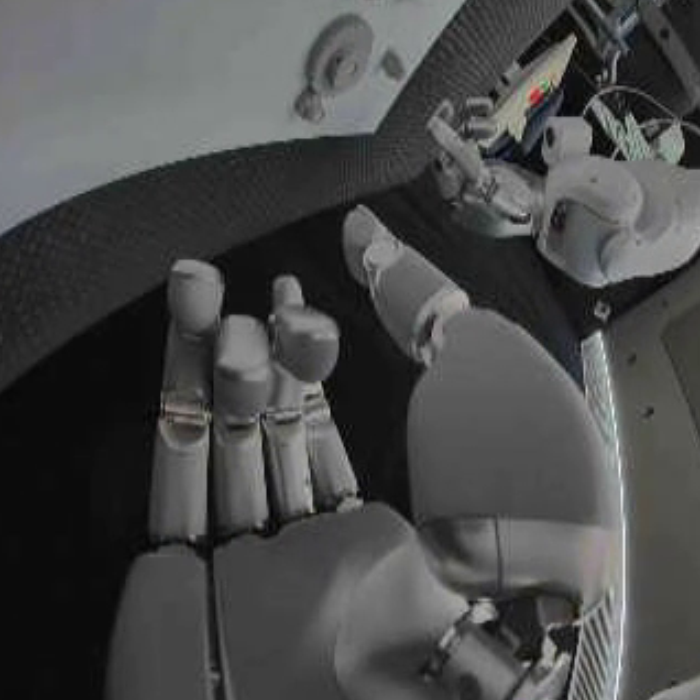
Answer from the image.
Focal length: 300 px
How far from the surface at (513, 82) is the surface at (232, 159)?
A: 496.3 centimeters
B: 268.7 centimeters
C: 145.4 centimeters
C
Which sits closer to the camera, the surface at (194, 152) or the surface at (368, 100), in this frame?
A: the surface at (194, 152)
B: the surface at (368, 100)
A
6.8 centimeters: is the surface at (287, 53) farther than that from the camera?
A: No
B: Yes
B
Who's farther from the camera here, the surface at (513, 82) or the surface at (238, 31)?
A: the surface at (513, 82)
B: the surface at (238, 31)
A
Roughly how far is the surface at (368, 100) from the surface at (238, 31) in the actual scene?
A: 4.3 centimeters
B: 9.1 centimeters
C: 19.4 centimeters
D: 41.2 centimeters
C
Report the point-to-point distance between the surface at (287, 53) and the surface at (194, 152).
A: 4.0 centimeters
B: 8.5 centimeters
B
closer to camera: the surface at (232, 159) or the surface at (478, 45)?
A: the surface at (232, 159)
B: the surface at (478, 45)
A
